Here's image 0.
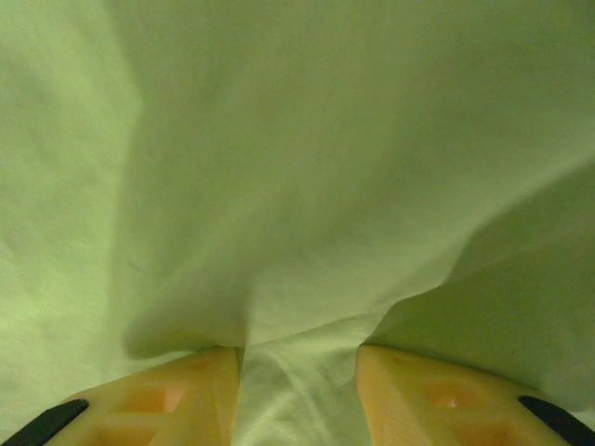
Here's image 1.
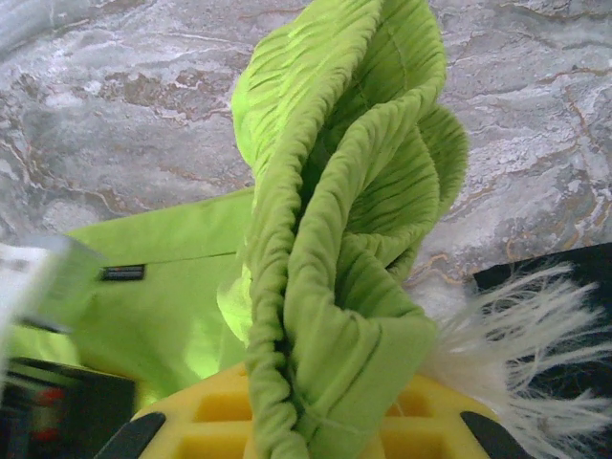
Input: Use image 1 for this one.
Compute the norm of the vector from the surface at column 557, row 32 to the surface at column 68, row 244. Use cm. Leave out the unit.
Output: 32.2
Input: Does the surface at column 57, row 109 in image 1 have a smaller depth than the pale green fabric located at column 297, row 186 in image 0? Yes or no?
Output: No.
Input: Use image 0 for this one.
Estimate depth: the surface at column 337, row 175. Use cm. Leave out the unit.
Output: 7.5
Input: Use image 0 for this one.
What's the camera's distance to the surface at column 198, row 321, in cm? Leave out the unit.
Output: 9.2
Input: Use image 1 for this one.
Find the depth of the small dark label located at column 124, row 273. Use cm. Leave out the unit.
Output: 26.1
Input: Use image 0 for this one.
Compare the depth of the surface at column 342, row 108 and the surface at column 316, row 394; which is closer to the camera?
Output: surface at column 342, row 108
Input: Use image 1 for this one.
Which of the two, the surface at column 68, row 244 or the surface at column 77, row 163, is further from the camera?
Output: surface at column 77, row 163
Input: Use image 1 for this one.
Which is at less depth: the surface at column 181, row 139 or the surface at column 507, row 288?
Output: surface at column 507, row 288
